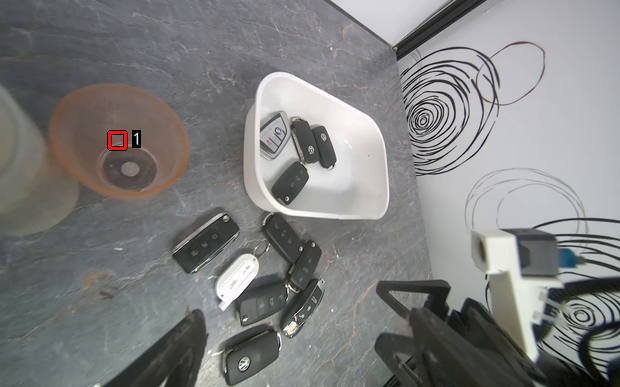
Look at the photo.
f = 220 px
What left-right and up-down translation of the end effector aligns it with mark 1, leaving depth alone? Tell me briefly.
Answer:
Shift it 176 mm left and 40 mm up.
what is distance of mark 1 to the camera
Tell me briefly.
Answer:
200 mm from the camera.
